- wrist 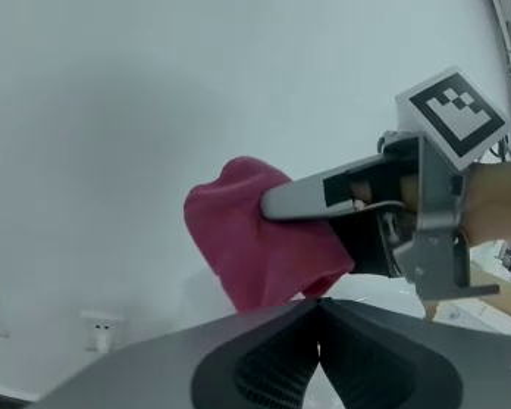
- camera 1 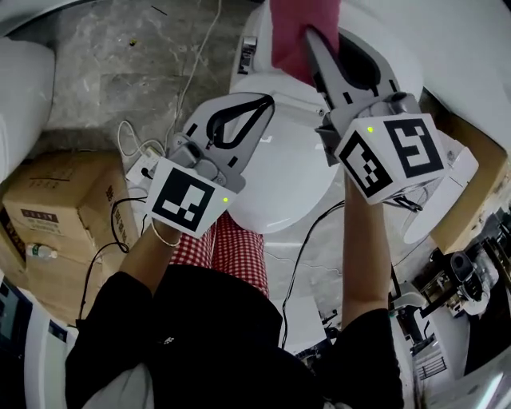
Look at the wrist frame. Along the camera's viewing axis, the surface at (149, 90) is 322 mm out.
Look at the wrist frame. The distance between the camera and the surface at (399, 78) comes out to 515 mm.
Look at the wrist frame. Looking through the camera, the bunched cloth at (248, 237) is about 179 mm away.
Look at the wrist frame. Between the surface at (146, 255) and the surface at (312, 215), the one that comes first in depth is the surface at (312, 215).
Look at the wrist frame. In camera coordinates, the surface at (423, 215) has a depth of 106 mm.
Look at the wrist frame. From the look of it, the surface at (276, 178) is 190 mm from the camera.
